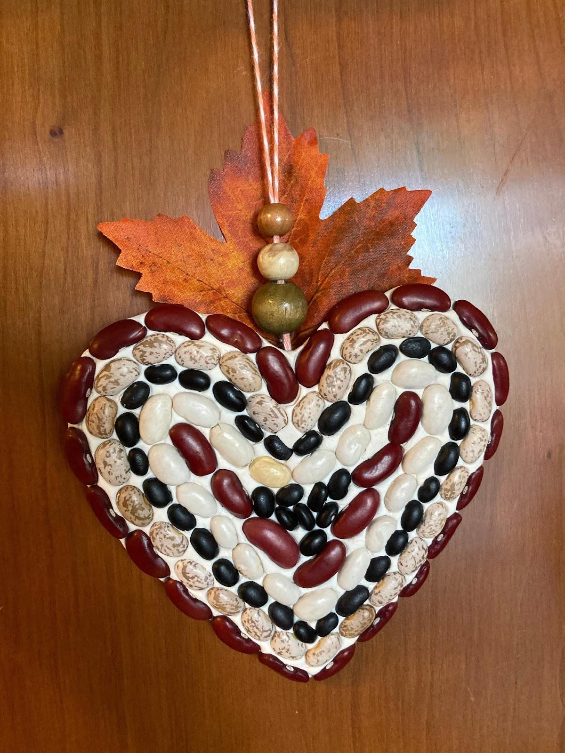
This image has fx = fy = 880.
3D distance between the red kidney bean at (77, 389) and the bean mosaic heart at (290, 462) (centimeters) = 6.0
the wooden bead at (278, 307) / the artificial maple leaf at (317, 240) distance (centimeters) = 2.8
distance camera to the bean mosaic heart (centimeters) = 23.8
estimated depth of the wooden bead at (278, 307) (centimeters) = 23.2
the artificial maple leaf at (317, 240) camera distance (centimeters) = 24.7
